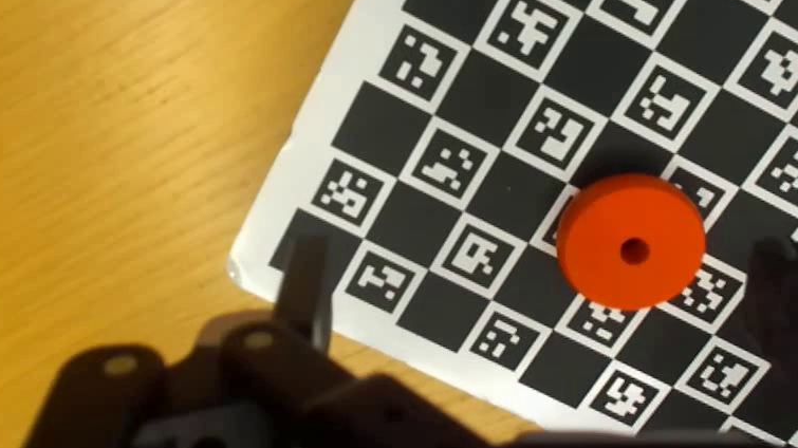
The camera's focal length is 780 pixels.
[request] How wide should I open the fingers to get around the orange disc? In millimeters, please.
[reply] 37
